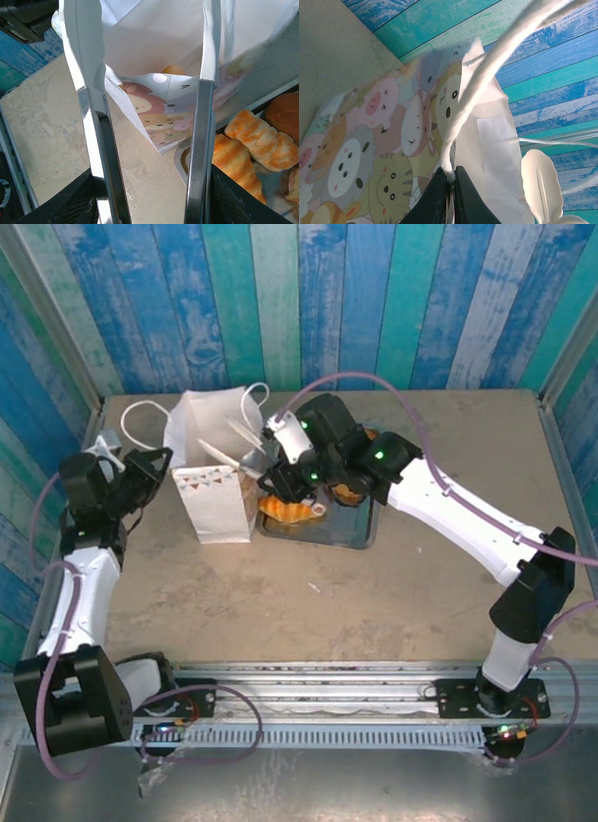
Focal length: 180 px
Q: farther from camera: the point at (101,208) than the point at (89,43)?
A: No
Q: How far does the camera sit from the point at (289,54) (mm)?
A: 383
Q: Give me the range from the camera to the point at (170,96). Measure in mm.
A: 134
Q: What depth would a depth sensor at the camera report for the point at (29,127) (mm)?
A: 445
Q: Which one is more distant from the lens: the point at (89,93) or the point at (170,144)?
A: point at (170,144)
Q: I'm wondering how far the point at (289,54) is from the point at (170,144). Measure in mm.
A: 323
